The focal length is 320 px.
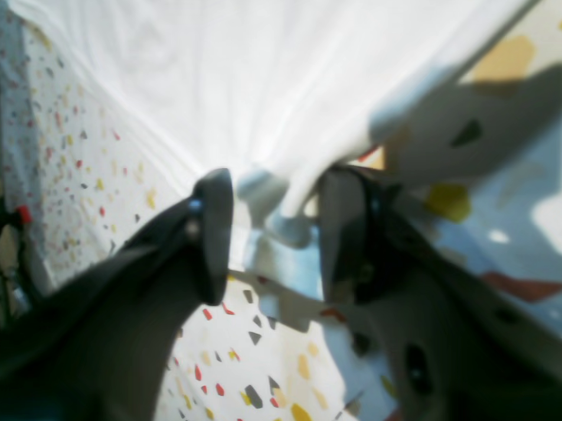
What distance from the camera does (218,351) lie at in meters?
0.165

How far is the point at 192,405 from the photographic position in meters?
0.205

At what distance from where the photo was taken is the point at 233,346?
0.506 ft

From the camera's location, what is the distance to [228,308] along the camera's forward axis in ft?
0.484

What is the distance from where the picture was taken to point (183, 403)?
0.213m

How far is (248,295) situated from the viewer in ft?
0.446

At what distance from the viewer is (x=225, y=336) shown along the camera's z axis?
6.14 inches
